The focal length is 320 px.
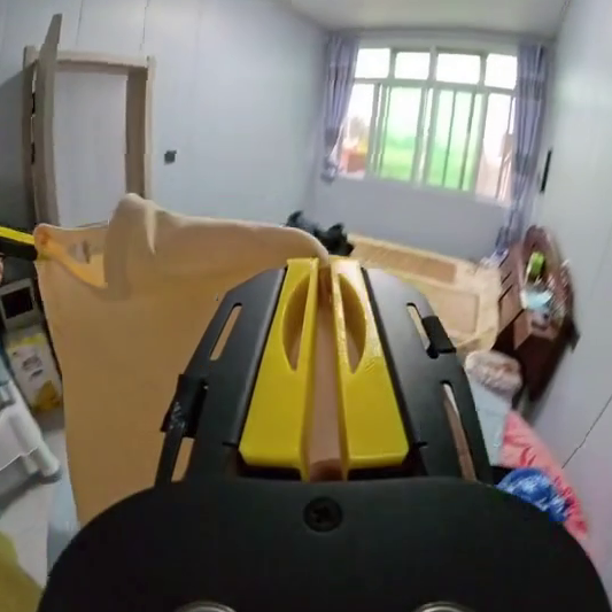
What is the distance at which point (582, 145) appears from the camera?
159.2 centimetres

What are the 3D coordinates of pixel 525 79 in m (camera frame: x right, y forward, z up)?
(2.693, 2.690, 2.729)

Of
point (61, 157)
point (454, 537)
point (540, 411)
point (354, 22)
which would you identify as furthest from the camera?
point (354, 22)

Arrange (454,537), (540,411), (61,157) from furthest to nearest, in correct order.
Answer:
(61,157) → (540,411) → (454,537)

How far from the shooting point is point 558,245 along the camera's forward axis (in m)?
1.949

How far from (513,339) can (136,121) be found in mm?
3515

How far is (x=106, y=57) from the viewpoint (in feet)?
6.091

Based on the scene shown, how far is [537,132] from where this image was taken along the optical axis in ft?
9.376

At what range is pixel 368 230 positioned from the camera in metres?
4.452

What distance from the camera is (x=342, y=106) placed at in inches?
159.33

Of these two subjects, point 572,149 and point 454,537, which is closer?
point 454,537

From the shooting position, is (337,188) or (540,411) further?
(337,188)

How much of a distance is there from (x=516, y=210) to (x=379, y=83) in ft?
8.562

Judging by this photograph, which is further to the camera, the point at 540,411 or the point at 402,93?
the point at 402,93

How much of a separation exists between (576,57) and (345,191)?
3.448 metres

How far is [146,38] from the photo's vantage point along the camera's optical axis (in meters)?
2.017

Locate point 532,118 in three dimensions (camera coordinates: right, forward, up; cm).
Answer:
(276.4, 284.0, 223.3)

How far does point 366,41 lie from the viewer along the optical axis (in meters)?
3.530

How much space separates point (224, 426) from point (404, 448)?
0.040m

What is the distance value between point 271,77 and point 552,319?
3.894 meters

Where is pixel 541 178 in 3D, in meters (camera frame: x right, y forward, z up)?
(2.686, 2.825, 1.400)

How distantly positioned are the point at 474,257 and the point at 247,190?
3.058 meters

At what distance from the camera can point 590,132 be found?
1435 millimetres
